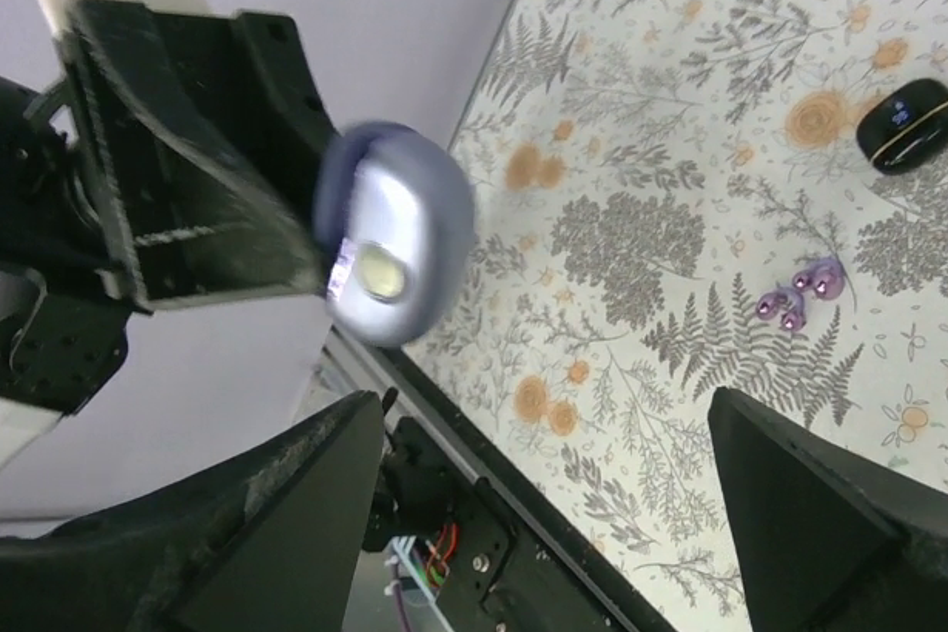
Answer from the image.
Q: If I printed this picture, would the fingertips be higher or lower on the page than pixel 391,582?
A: higher
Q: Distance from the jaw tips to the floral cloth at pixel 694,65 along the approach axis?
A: 397 millimetres
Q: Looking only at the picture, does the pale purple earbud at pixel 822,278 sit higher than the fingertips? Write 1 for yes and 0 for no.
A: 1
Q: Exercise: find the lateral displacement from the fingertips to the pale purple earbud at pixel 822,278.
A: 164 millimetres right
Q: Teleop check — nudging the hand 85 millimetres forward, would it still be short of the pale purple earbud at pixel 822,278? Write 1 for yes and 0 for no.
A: 1
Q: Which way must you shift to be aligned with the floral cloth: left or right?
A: right
